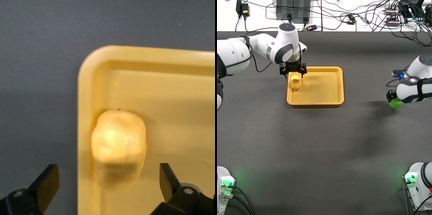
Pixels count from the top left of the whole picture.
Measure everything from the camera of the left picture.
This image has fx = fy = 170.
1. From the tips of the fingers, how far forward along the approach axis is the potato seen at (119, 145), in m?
Roughly 0.019 m
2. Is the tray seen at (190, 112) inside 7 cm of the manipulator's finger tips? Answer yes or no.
No
